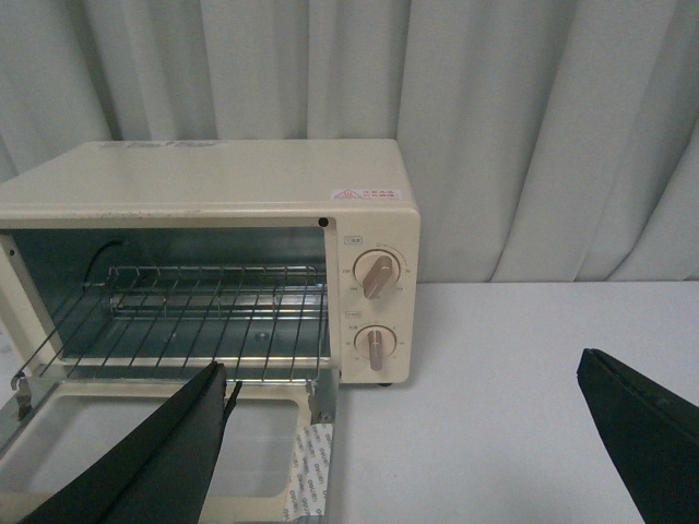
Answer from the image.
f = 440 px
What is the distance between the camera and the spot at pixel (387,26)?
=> The camera is 43 centimetres from the spot at pixel (387,26).
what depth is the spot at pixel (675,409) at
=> Close to 8 centimetres.
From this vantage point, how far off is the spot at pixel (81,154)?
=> About 44 centimetres from the camera.
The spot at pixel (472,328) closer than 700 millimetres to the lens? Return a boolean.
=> true
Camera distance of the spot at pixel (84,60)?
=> That's 44 centimetres.
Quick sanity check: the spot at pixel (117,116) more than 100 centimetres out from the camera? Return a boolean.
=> false
